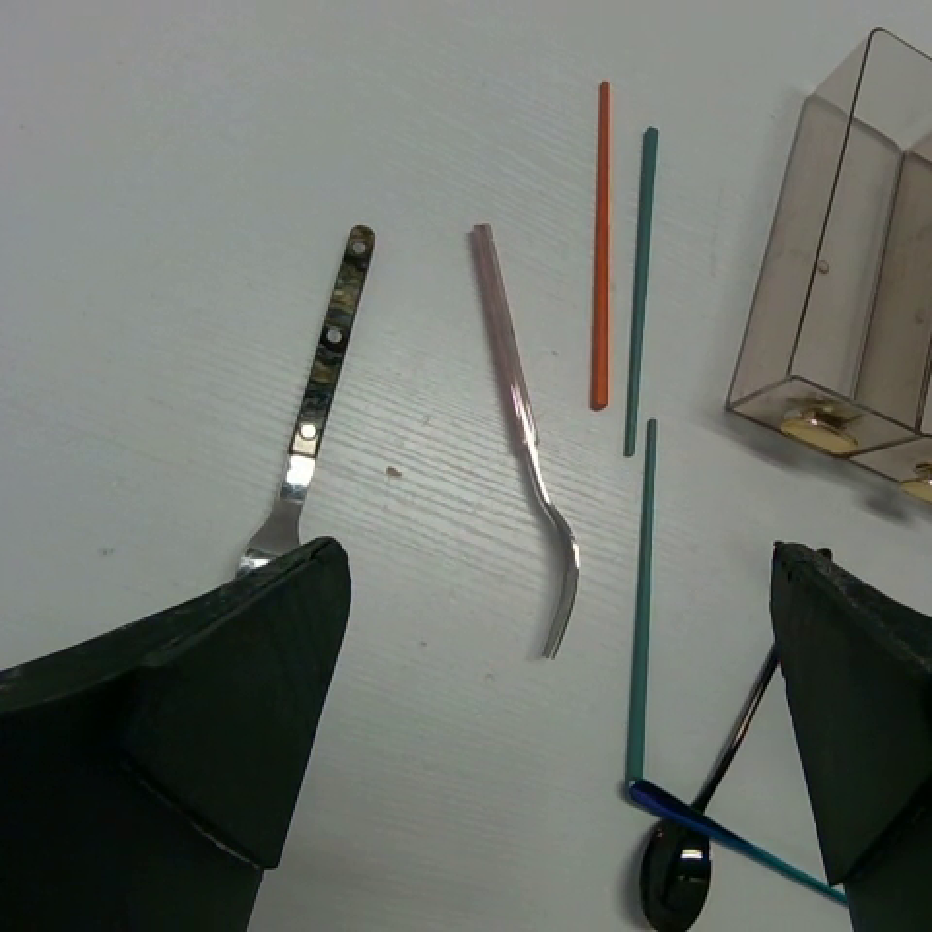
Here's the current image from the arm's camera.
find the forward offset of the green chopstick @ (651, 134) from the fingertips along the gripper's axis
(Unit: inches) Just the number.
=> 13.2
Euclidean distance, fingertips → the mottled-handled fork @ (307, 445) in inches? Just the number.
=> 8.8
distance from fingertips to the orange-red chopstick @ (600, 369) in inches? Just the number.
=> 10.0
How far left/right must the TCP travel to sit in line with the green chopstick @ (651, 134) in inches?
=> 1.6 right
